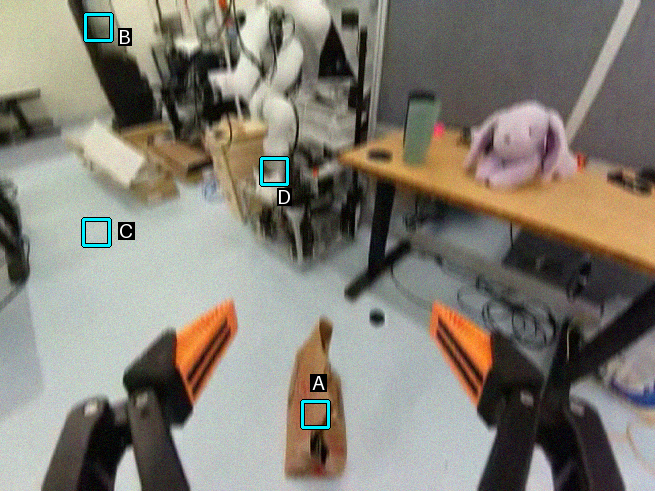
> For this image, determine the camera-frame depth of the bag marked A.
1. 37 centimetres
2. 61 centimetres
2. 61 centimetres
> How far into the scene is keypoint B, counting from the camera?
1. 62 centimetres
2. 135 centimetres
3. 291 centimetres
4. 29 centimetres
3. 291 centimetres
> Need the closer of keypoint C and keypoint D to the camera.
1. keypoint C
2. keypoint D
2. keypoint D
